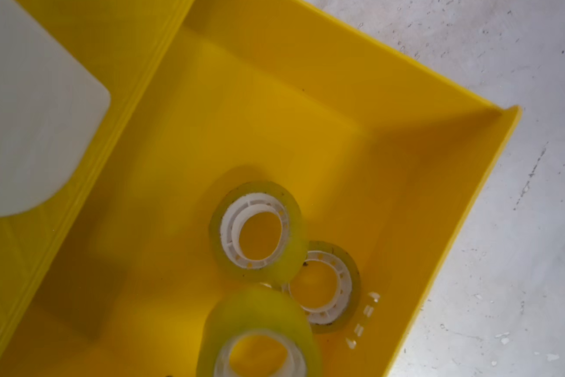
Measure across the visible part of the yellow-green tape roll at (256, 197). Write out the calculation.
Actual size ≈ 4.7 cm
Edges: (209, 232), (305, 232)
Size in pixels = 305 - 209 = 96 px
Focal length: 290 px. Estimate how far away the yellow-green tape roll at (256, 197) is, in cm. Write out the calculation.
Distance from the camera = focal length × actual size / size in pixels = 290 × 4.7 / 96 = 14.2 cm
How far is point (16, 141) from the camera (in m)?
0.062
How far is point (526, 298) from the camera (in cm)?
23.0
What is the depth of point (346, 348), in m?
0.133
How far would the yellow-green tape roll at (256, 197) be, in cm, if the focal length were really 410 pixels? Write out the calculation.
Distance from the camera = focal length × actual size / size in pixels = 410 × 4.7 / 96 = 20.1 cm
